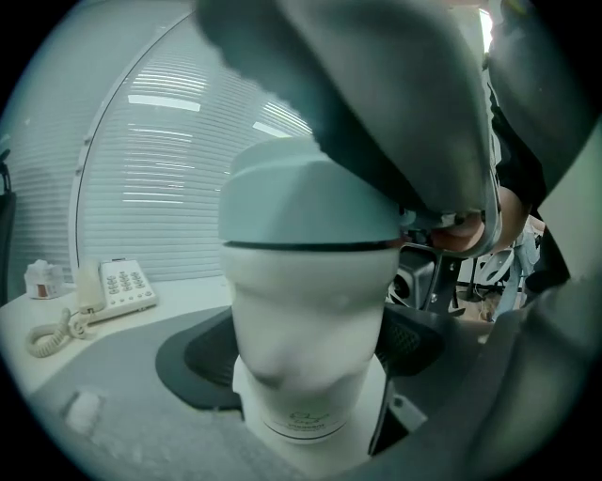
- true distance pixel 193,196 to pixel 177,271: 33 cm
- true distance pixel 205,179 to pixel 218,153: 14 cm
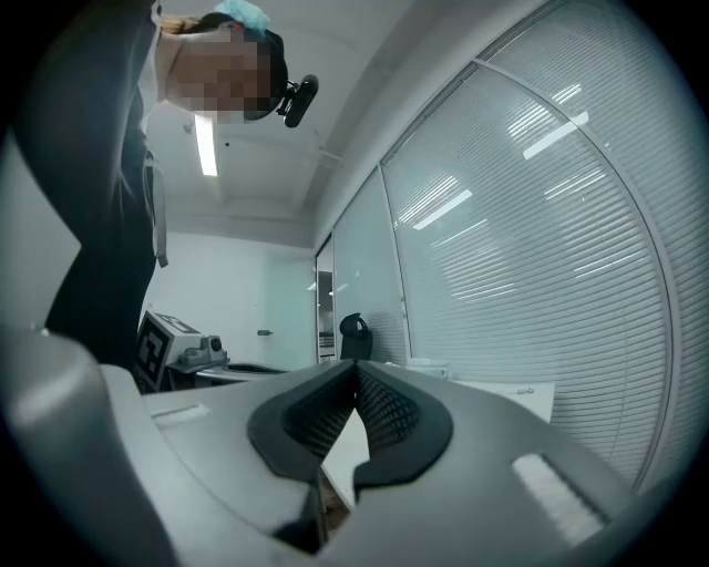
- true distance pixel 235,337 to pixel 261,181: 251 cm
- true distance pixel 227,153 to pixel 245,325: 253 cm
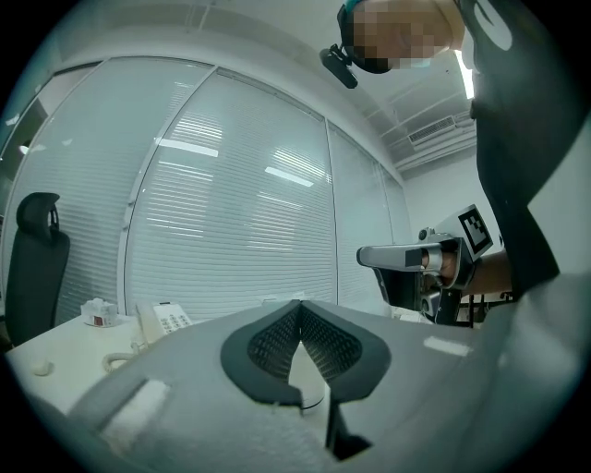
- true distance pixel 197,290 to pixel 288,266: 44 cm
- true distance pixel 295,199 to pixel 345,109: 183 cm
